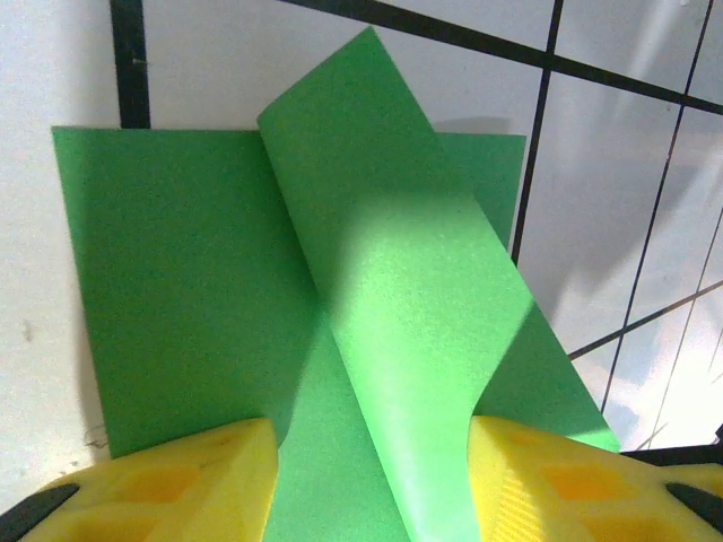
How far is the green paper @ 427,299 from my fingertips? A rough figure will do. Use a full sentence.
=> The gap between the jaw tips and the green paper @ 427,299 is about 0.03 meters.
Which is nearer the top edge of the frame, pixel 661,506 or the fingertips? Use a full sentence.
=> The fingertips are nearer the top of the frame than pixel 661,506.
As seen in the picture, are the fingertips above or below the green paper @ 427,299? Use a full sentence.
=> In the picture, the fingertips are below the green paper @ 427,299.
